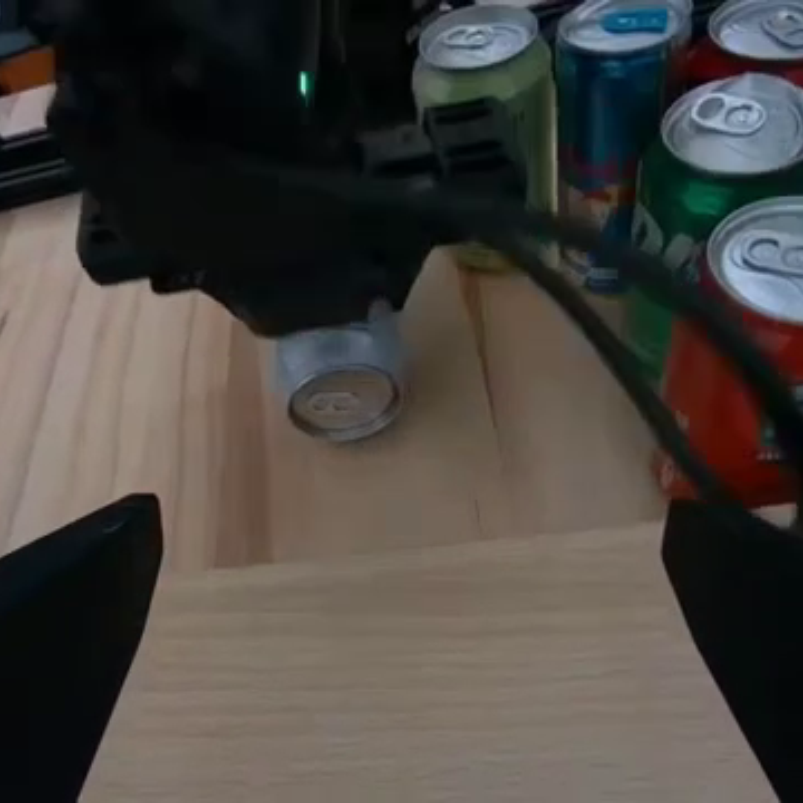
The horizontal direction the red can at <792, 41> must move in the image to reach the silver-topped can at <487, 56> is left.
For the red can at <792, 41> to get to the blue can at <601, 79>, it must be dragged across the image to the left.
